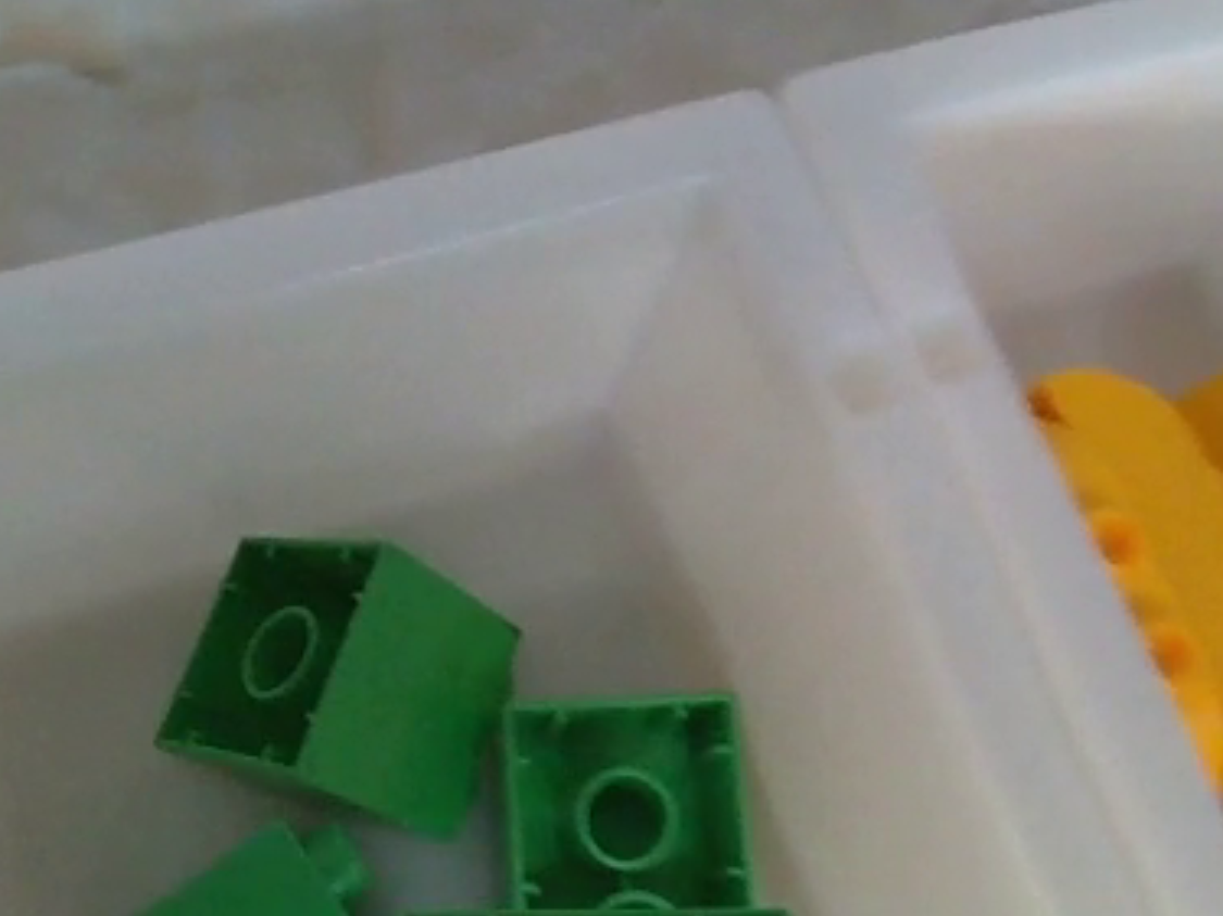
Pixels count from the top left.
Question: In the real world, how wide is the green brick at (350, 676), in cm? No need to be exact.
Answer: 4

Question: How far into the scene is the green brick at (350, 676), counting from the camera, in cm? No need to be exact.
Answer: 16

